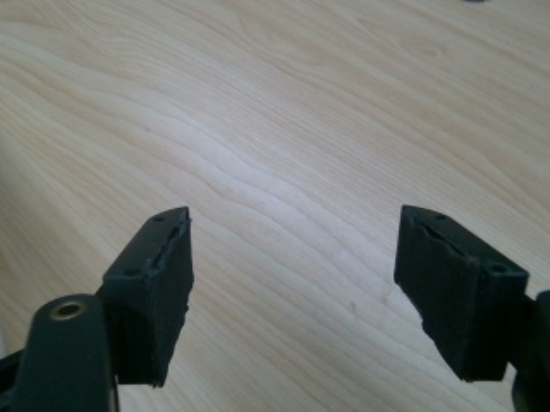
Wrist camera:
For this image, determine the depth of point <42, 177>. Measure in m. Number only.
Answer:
0.218
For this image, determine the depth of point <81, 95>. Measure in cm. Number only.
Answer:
24.9
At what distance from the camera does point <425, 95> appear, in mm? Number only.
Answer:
263
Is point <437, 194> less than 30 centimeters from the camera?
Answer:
yes
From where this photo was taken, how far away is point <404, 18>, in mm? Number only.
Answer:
299
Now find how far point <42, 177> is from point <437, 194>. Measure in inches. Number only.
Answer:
9.3
